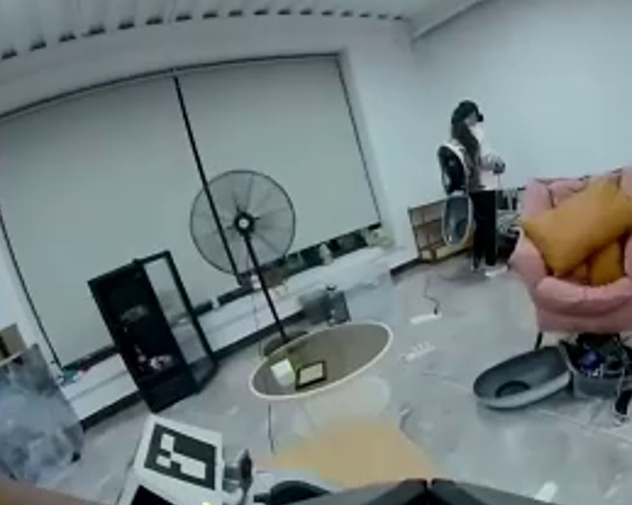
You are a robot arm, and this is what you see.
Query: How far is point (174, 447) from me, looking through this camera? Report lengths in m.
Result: 0.26 metres
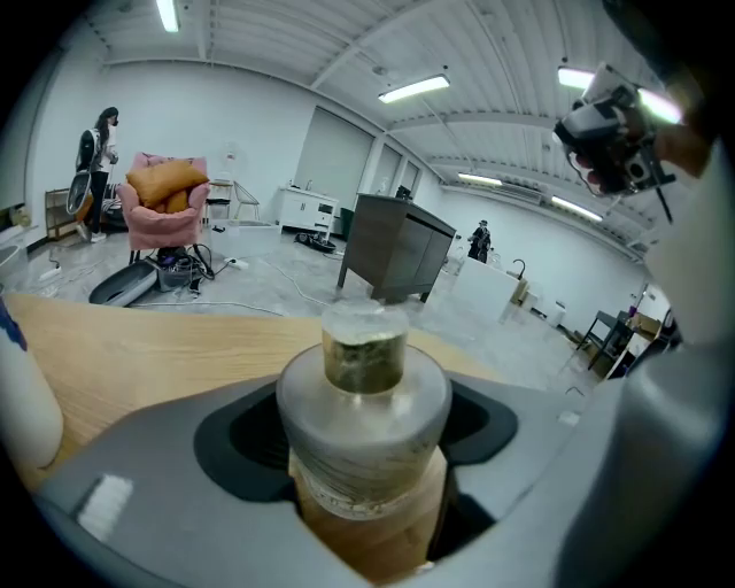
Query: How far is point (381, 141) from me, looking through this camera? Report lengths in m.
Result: 3.42 metres
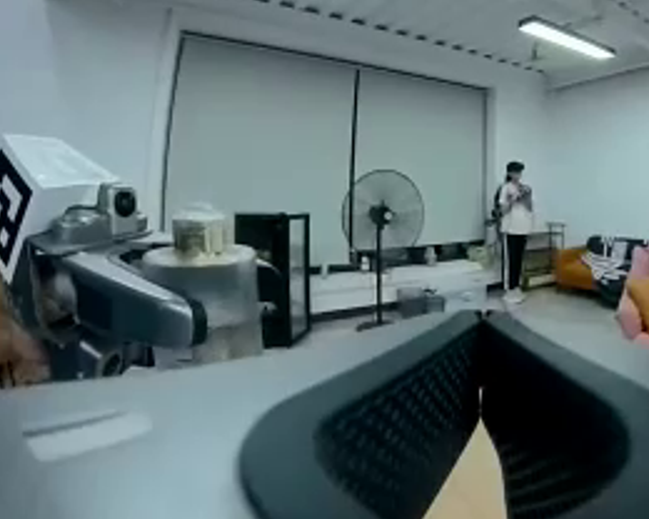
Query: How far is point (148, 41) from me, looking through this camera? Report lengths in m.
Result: 3.27 metres
